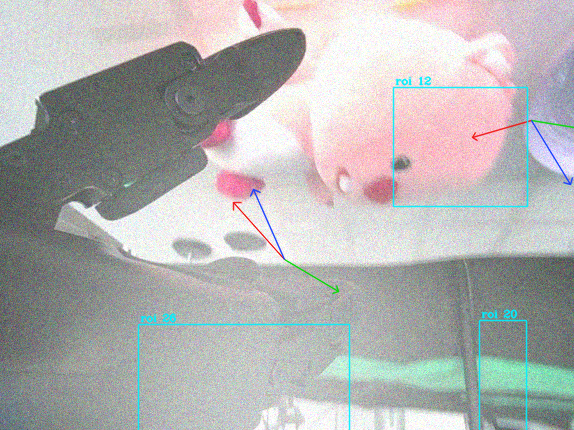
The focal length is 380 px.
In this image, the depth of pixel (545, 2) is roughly eight inches.
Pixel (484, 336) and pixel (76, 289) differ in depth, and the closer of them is pixel (76, 289).
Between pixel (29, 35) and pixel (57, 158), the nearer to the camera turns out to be pixel (57, 158).
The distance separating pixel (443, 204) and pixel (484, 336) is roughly seventeen inches.
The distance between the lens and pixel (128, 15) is nine inches.
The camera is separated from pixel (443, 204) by sixteen inches.
